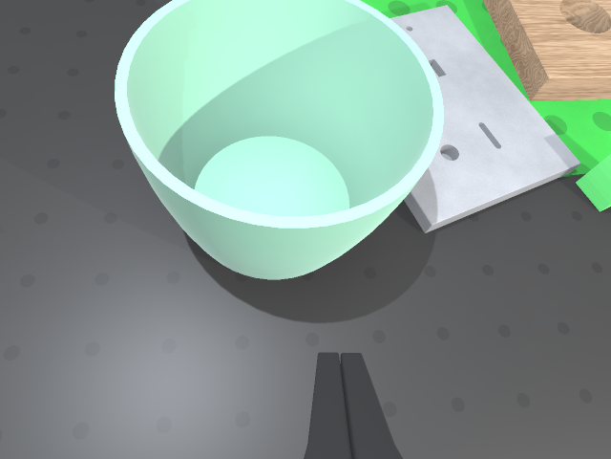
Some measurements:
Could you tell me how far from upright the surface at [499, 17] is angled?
0°

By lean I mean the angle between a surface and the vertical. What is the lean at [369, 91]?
8°

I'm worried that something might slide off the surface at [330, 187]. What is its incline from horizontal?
0°

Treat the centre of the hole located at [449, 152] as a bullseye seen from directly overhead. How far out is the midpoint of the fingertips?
7 inches

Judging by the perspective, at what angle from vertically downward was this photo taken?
28°

